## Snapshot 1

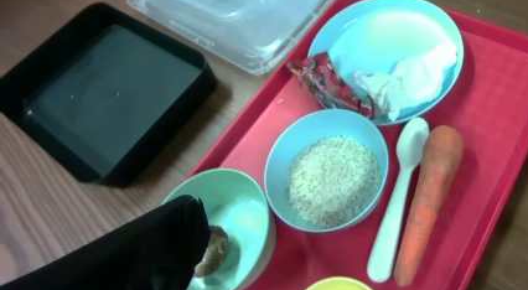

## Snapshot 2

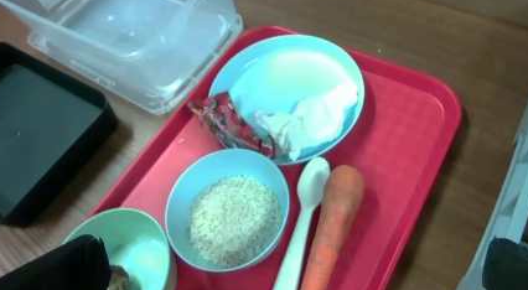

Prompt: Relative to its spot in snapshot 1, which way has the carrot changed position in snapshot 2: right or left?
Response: Left

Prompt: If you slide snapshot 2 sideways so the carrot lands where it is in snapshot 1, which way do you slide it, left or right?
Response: Right

